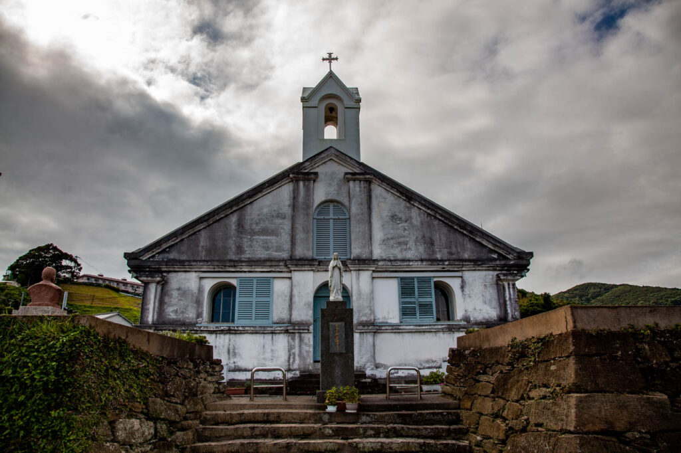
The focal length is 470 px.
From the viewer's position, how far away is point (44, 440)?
5.29 metres

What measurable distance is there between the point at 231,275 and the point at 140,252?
3.35m

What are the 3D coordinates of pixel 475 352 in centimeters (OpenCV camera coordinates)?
(257, 241, 891)

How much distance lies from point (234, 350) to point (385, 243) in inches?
259

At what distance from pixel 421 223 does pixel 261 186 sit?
624 centimetres

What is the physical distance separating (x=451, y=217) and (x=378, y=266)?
11.3ft

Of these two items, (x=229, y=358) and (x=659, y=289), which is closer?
(x=229, y=358)

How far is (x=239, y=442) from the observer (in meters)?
8.40

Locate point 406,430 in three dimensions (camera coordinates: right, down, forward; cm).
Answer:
(124, 386, 880)

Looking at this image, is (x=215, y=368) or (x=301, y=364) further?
(x=301, y=364)

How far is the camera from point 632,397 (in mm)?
5363

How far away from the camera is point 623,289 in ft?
104

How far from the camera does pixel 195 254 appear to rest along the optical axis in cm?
1694

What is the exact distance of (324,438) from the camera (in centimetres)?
875

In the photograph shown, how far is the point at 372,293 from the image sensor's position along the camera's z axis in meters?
16.7

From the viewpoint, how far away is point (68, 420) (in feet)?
18.1

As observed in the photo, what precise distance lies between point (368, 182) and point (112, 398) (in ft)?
43.7

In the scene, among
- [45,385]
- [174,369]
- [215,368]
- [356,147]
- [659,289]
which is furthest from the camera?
[659,289]

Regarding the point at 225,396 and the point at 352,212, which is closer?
the point at 225,396

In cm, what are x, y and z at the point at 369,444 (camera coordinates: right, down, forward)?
(52, 393, 840)

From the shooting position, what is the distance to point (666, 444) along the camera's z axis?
5.16m

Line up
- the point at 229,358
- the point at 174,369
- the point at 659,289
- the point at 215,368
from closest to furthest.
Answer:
the point at 174,369
the point at 215,368
the point at 229,358
the point at 659,289

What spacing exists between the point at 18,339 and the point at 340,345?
22.9 feet
